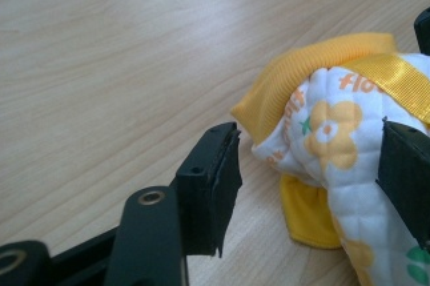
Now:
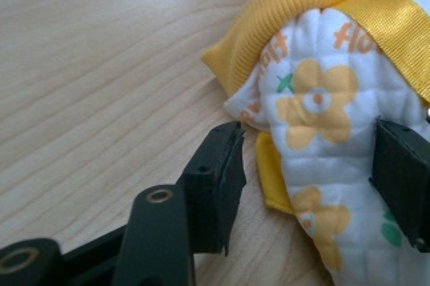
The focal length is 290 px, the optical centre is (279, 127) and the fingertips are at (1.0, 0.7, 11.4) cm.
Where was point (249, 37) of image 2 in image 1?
[274, 96]
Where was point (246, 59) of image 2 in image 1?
[273, 113]
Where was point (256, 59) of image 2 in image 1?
[281, 113]
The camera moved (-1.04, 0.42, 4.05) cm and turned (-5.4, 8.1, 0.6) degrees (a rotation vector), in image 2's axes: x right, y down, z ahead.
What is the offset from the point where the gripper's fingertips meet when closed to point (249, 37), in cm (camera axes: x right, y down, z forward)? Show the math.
In image 1: (274, 96)
Lens distortion: small
Corrected for the turn = (274, 96) rotated by (5.4, -8.1, -0.6) degrees = (232, 68)
Parallax in y = 68 − 37 = 31 px
Pixels from centre = 68 − 127 = -59 px
Depth = (focal length × move down − pixels from centre × move ahead) / parallax = (290 × 0.42 − (-59) × 4.05) / 31 = (121.8 − (-238.95)) / 31 = 360.75 / 31 = 11.6 cm
Right of the camera = (x − centre x) × depth / focal length = (249 − 279) × 11.6 / 290 = -1.2 cm
Down from the camera = (y − centre y) × depth / focal length = (37 − 127) × 11.6 / 290 = -3.6 cm
From the fingertips = (right, down, depth) − fingertips = (-1.2, -3.6, 11.6) − (1.0, 0.7, 11.4) = (-2.2, -4.3, 0.2) cm
Is that point where the fingertips would close? no
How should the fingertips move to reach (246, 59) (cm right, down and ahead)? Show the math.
In image 1: (273, 113)
Lens distortion: small
Corrected for the turn = (273, 113) rotated by (5.4, -8.1, -0.6) degrees = (231, 85)
Parallax in y = 85 − 59 = 26 px
Pixels from centre = 85 − 127 = -42 px
Depth = (focal length × move down − pixels from centre × move ahead) / parallax = (290 × 0.42 − (-42) × 4.05) / 26 = (121.8 − (-170.1)) / 26 = 291.9 / 26 = 11.2 cm
Right of the camera = (x − centre x) × depth / focal length = (246 − 279) × 11.2 / 290 = -1.3 cm
Down from the camera = (y − centre y) × depth / focal length = (59 − 127) × 11.2 / 290 = -2.6 cm
From the fingertips = (right, down, depth) − fingertips = (-1.3, -2.6, 11.2) − (1.0, 0.7, 11.4) = (-2.3, -3.3, -0.2) cm
Is that point where the fingertips would close? no
